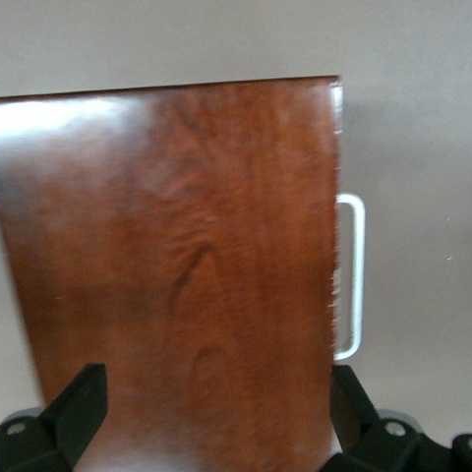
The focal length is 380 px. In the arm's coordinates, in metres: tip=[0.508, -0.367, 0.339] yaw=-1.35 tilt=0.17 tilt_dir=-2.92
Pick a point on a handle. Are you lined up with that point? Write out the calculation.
Handle: pixel (358, 258)
Spot straight below the gripper: (228, 276)
Gap right in the picture: about 0.167 m
Gap up in the picture: about -0.055 m, ignoring height (the point only appears above the landing spot because of the viewpoint)
Picture right, in the arm's axes = (cos(yaw), sin(yaw)) = (cos(-1.35), sin(-1.35)) = (0.219, -0.976)
Picture up, in the arm's axes = (-sin(yaw), cos(yaw)) = (0.976, 0.219)
Move = gap right * picture right + gap up * picture up = 0.167 * (0.219, -0.976) + (-0.055) * (0.976, 0.219) = (-0.017, -0.175) m
New position = tip + move = (0.508, -0.367) + (-0.017, -0.175) = (0.491, -0.542) m
Distance to move = sqrt((-0.017)^2 + (-0.175)^2) = 0.176 m
Lined up (within 0.02 m)? 0.176 >= 0.02, so no
